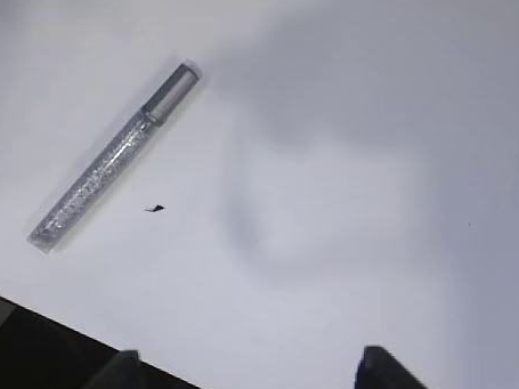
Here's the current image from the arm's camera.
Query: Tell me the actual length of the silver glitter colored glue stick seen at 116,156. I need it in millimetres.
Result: I'd put the silver glitter colored glue stick seen at 116,156 at 129 millimetres.
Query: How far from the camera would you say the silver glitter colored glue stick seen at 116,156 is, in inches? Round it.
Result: 12 inches from the camera.
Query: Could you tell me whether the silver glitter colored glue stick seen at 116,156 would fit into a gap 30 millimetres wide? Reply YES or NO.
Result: YES
